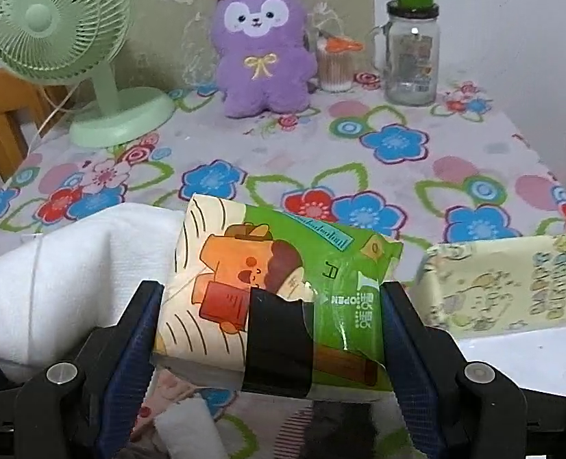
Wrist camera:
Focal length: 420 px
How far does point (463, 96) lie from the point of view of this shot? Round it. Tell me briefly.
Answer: Its depth is about 22 inches.
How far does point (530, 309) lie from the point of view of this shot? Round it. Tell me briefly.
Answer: Its depth is about 9 inches.
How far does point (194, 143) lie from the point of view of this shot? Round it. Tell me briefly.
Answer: Its depth is about 21 inches.
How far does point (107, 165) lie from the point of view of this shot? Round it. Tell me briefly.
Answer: Its depth is about 20 inches.
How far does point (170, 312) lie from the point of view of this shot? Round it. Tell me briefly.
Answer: Its depth is about 4 inches.
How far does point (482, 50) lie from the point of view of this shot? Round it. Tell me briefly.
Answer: Its depth is about 25 inches.
